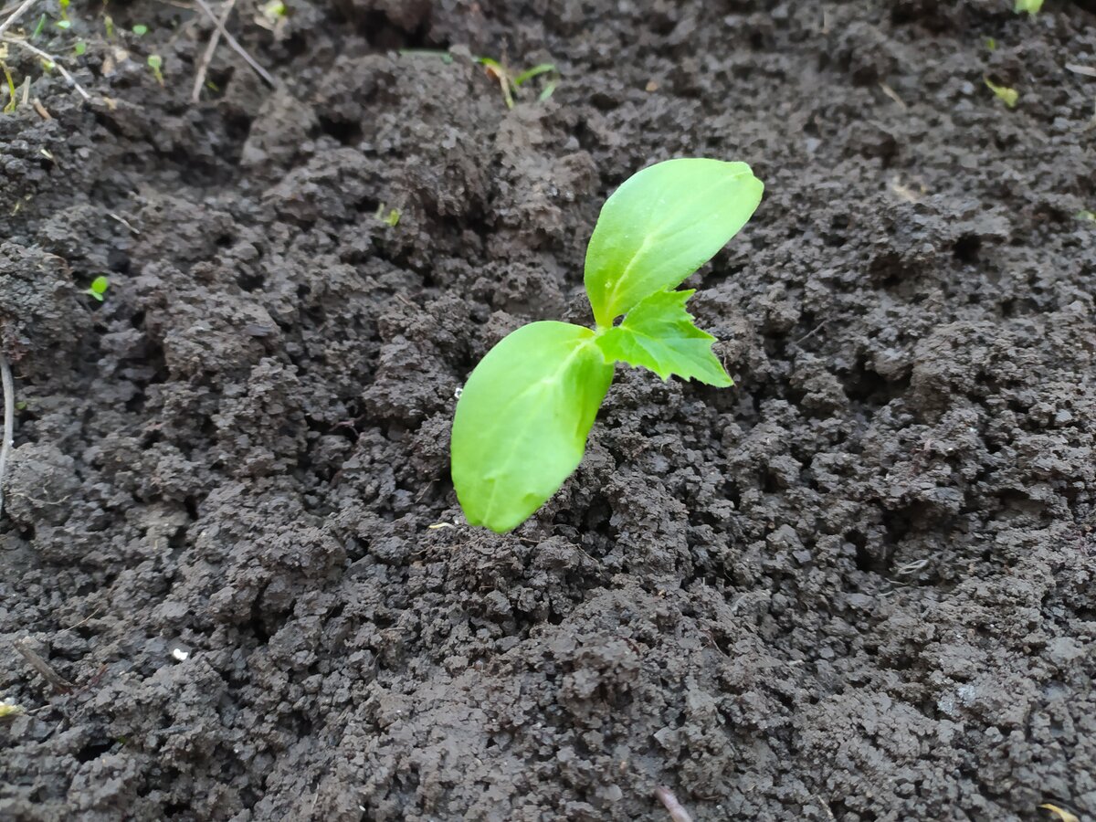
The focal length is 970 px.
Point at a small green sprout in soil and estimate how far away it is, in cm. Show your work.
Position in the image: (579, 360)
Endpoints: (464, 511), (736, 163)
Apparent size = sqrt((736 - 464)^2 + (511 - 163)^2) = 442 px
Real size: about 8.0 cm
Distance = focal length * real size / apparent size = 970 * 8.0 / 442 = 17.6 cm
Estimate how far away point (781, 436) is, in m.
0.217
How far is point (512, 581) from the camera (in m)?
0.196
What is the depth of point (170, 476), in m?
0.211
